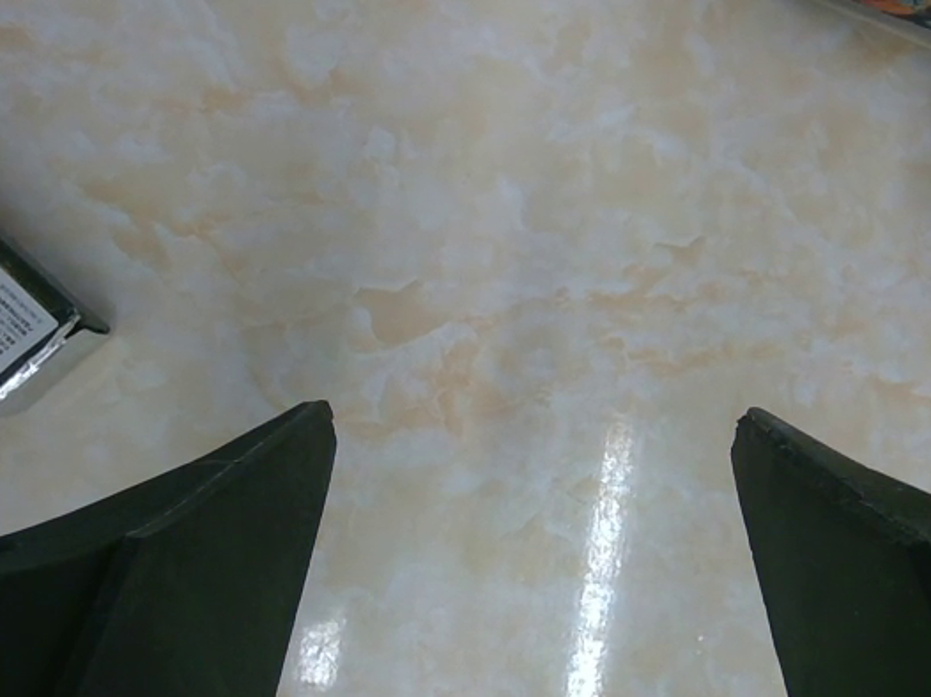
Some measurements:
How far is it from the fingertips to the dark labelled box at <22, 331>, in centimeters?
20.4 cm

